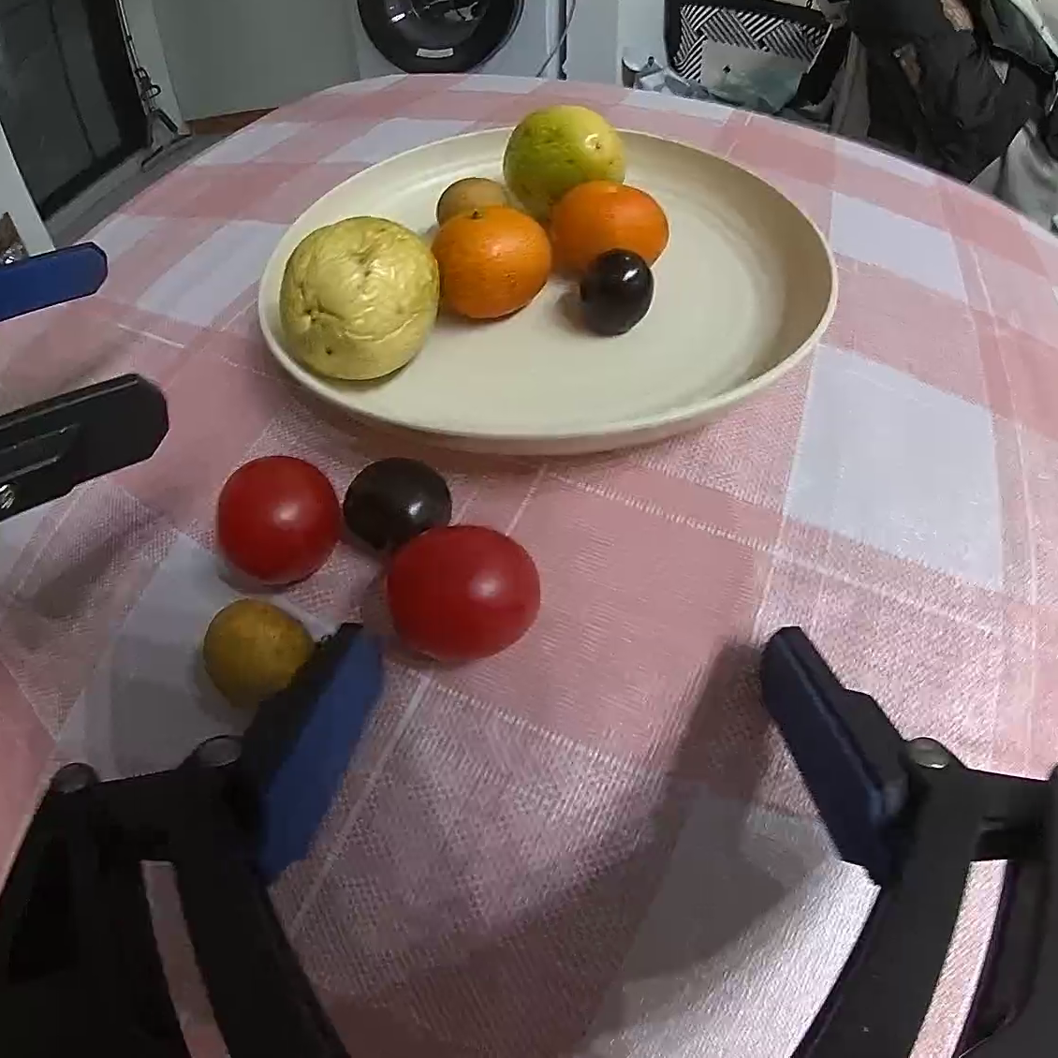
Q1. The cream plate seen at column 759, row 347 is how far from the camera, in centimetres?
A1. roughly 18.0 centimetres

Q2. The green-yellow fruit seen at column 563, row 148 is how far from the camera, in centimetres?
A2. roughly 18.7 centimetres

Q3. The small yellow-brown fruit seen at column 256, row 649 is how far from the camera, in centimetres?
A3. roughly 10.1 centimetres

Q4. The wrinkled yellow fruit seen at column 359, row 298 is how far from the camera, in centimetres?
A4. roughly 13.6 centimetres

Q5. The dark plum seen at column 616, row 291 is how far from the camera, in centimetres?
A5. roughly 17.1 centimetres

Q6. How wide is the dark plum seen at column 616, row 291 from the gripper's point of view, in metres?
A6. roughly 0.024 metres

